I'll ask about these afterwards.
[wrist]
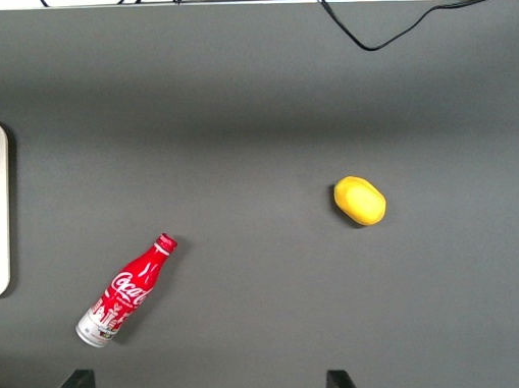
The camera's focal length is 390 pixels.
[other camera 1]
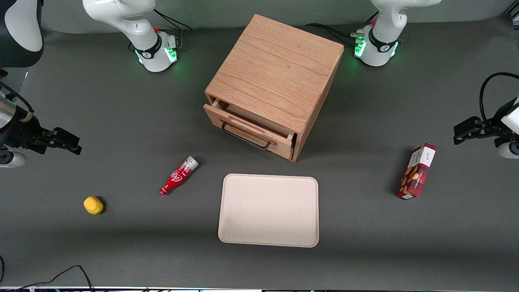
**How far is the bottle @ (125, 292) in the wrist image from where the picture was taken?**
55.7 cm

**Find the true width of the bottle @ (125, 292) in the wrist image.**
5.3 cm

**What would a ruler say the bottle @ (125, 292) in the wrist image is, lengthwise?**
19.3 cm

